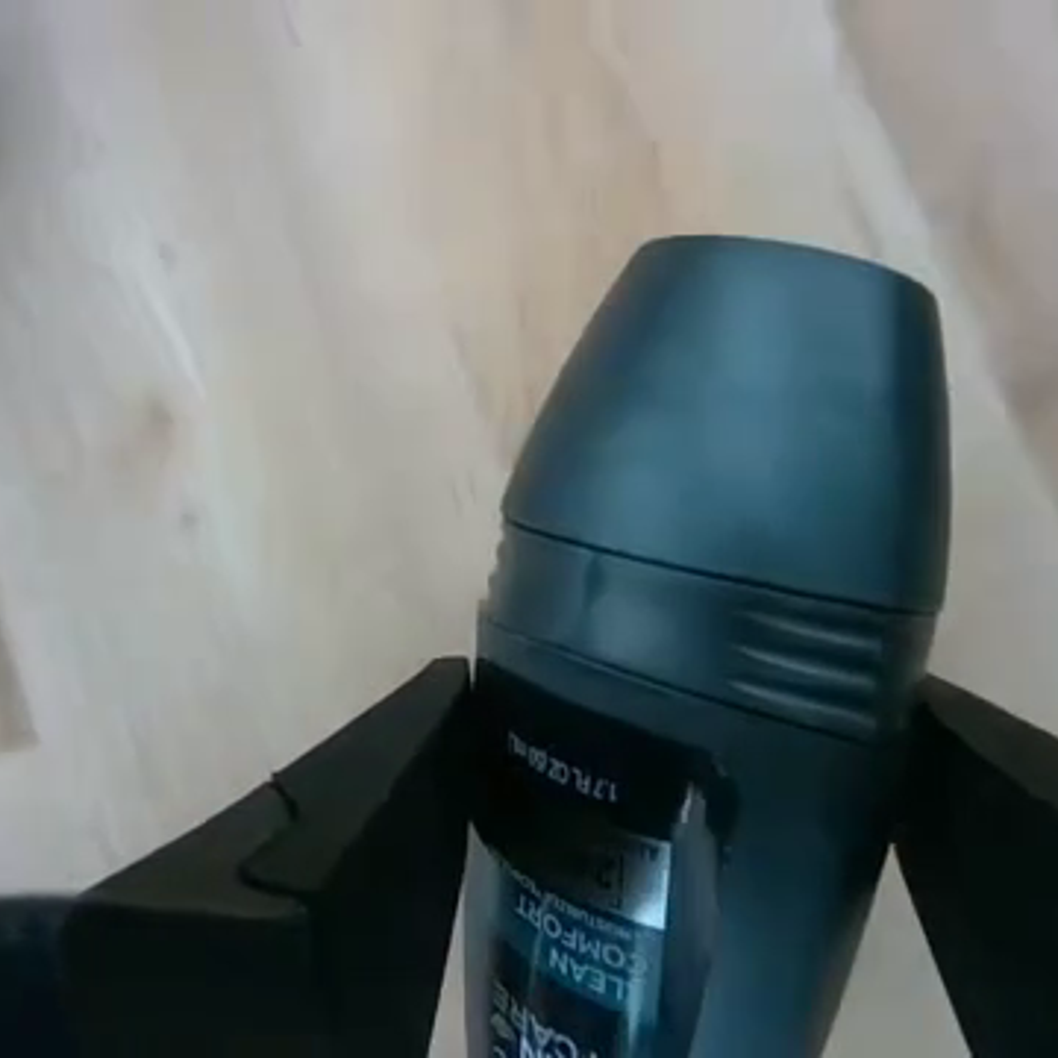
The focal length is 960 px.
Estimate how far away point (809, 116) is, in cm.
17.6
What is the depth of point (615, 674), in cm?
8.5
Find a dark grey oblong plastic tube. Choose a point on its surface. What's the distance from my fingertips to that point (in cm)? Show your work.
Where the fingertips would meet: at (678, 705), depth ≈ 11.0 cm
Dark grey oblong plastic tube: at (721, 574), depth ≈ 8.3 cm
Ahead = object depth - fingertip depth = 8.3 - 11.0 = -2.7 cm
Right of the fingertips ≈ 0.1 cm
Down from the fingertips ≈ -1.6 cm
Total distance = √(ahead² + right² + down²) = √((-2.7)² + 0.1² + (-1.6)²) = 3.1 cm
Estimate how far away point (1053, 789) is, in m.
0.074
